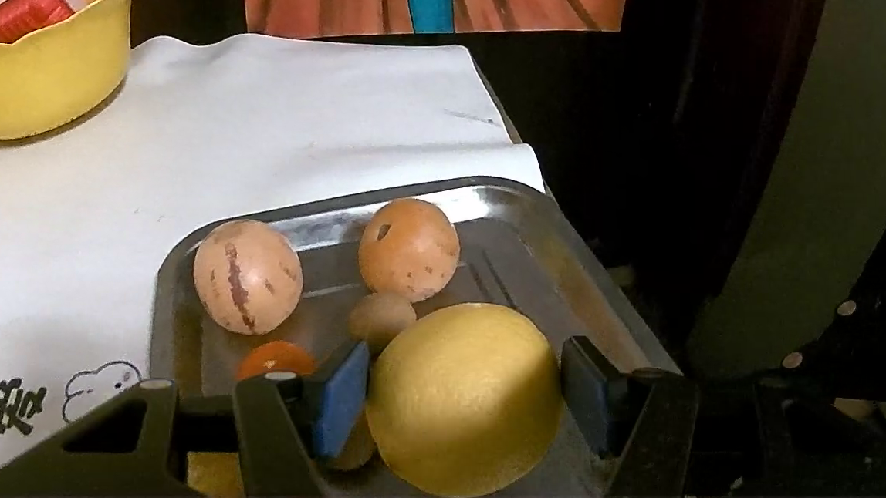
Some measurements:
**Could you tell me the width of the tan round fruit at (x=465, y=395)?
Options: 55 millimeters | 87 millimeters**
55 millimeters

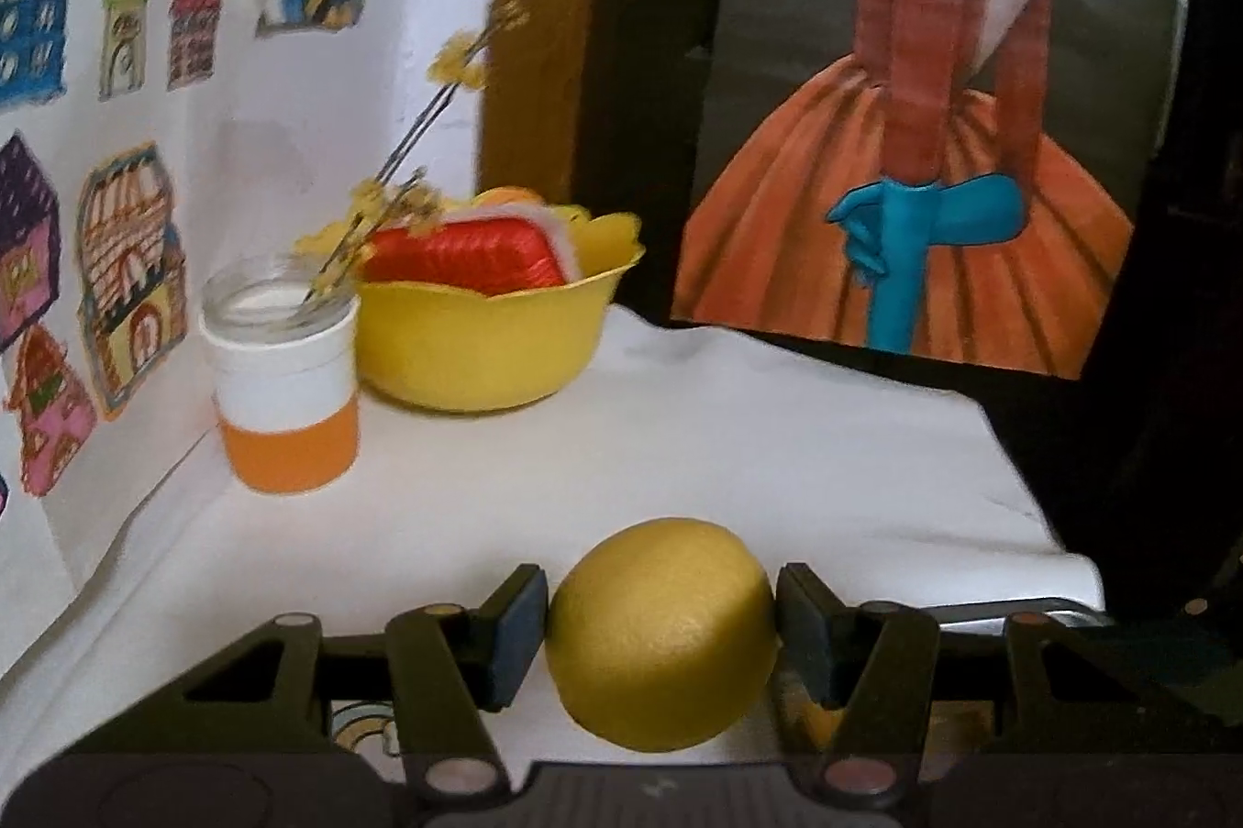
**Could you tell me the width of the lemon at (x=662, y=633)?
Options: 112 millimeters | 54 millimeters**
54 millimeters

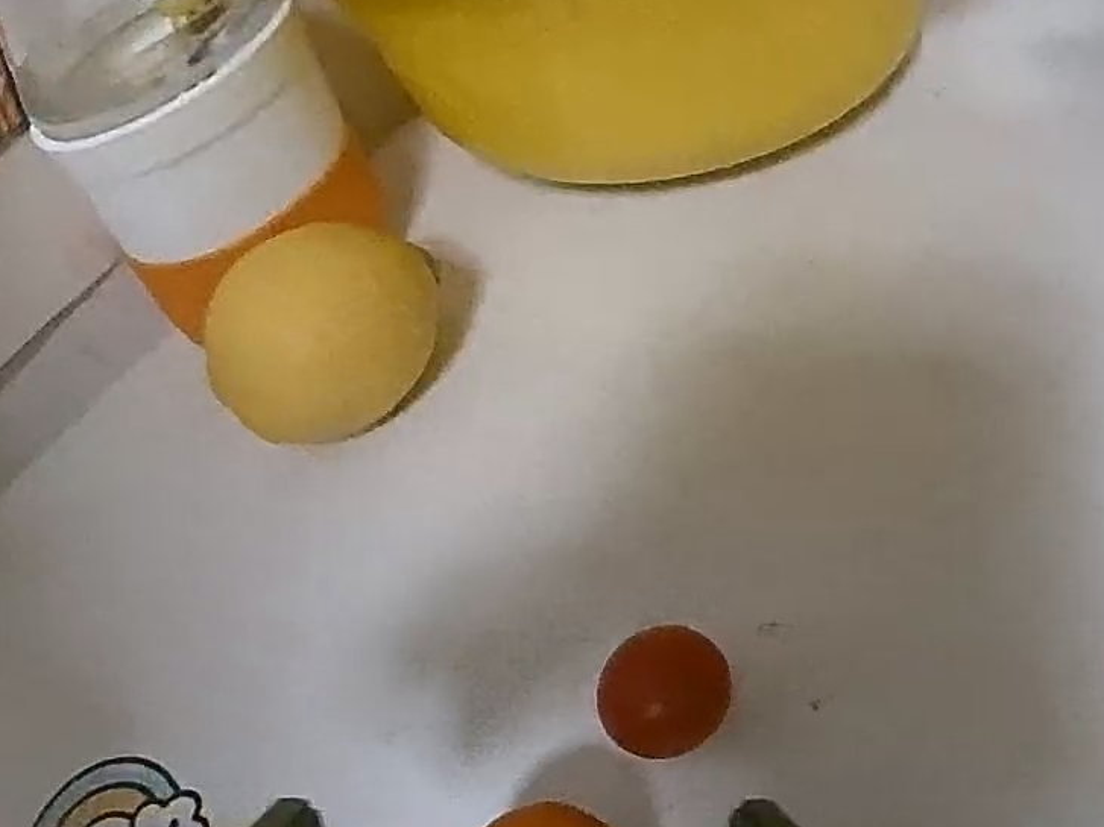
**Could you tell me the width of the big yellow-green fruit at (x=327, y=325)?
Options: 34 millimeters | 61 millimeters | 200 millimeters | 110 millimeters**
61 millimeters

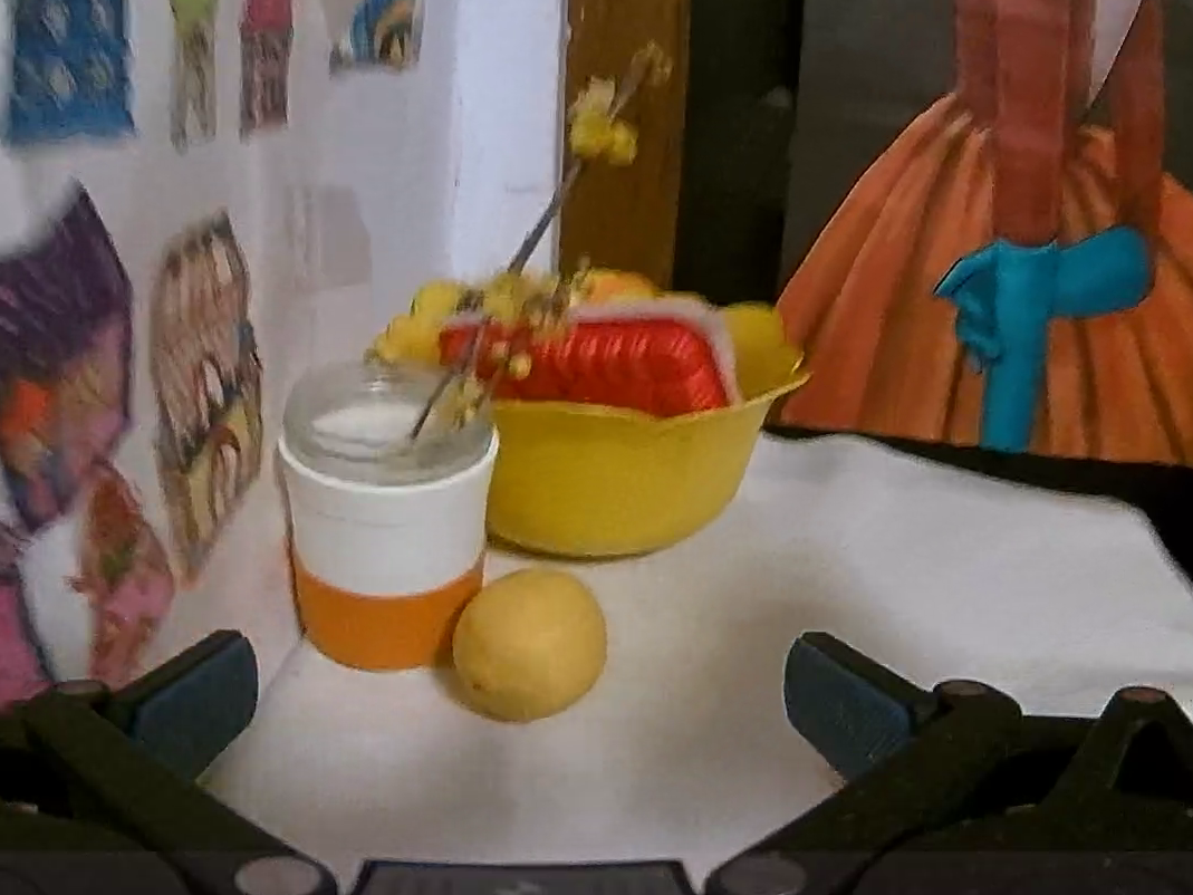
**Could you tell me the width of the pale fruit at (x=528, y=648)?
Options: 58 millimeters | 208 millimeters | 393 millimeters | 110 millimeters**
58 millimeters

